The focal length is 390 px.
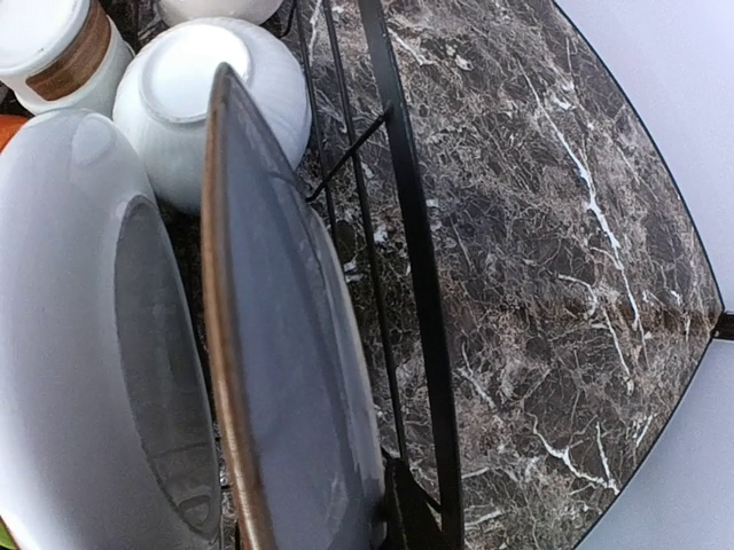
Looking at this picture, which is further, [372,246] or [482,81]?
[482,81]

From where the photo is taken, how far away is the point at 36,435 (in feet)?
0.15

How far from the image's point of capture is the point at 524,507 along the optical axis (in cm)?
29.1

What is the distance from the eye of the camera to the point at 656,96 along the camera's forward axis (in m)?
0.32

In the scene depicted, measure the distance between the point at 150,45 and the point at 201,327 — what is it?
0.551 feet

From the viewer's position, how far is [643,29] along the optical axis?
27.4 cm

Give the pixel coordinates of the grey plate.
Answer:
[275, 344]

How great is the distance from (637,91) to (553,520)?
18.51 inches

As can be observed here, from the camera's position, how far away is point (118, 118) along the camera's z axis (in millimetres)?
158

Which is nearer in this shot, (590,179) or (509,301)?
(509,301)

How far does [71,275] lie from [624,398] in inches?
17.06

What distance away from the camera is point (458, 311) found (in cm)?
27.6

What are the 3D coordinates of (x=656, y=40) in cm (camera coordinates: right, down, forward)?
(31.0, -24.3, 27.2)

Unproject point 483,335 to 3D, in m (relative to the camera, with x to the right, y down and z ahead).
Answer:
(0.094, 0.044, 0.280)

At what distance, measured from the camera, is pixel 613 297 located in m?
0.31

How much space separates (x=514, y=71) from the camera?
293 mm

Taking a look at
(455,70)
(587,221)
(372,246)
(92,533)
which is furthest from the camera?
(587,221)

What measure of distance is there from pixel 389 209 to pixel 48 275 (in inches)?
8.83
